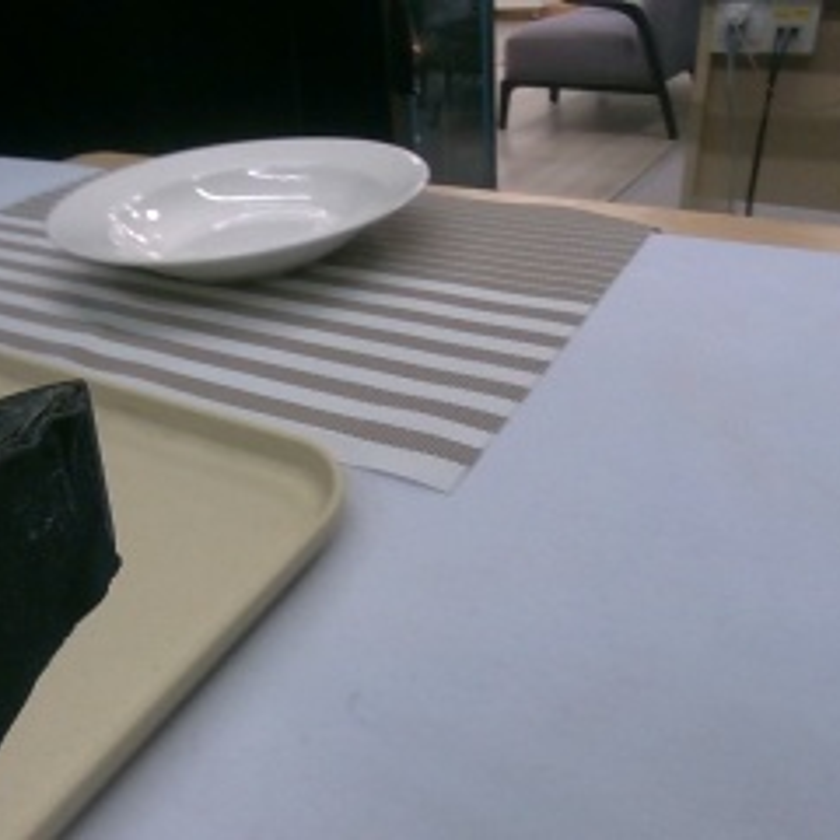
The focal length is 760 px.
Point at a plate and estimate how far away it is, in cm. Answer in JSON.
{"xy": [232, 211], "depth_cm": 48.4}
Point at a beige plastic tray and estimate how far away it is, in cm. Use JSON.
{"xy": [225, 491], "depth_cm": 25.6}
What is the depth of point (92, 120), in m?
1.021
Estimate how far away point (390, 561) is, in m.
0.229
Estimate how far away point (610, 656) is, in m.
0.195
